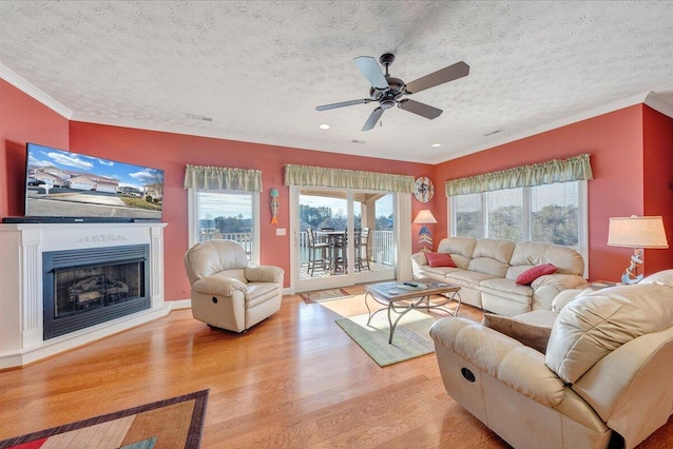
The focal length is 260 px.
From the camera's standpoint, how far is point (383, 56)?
223 centimetres

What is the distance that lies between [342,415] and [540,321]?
163 centimetres

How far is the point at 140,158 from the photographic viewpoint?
371 centimetres

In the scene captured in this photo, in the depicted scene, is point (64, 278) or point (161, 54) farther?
point (64, 278)

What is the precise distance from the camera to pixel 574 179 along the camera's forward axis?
3.51 m

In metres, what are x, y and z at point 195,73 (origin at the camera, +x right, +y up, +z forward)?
(-1.34, 1.45, 2.50)

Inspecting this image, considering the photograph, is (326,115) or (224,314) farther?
(326,115)

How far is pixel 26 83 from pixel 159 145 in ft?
4.34

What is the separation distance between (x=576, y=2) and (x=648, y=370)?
216 cm

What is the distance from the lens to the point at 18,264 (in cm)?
237

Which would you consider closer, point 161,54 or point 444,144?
point 161,54

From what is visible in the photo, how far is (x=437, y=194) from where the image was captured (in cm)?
589

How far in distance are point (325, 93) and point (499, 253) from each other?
3.52 metres

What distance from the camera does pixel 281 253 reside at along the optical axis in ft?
15.0

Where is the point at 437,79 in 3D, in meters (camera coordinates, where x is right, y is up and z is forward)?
(0.75, 1.08, 1.94)

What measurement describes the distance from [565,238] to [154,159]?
6.03 m

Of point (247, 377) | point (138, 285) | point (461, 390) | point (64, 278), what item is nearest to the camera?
point (461, 390)

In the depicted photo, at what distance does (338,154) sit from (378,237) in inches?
78.0

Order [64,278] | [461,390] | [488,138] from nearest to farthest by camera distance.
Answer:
[461,390], [64,278], [488,138]

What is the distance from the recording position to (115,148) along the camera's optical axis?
360 cm

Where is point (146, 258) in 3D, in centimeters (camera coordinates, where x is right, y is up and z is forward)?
(-254, -46, 348)

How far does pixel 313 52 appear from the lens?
220 centimetres

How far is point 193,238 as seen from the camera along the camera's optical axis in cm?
403
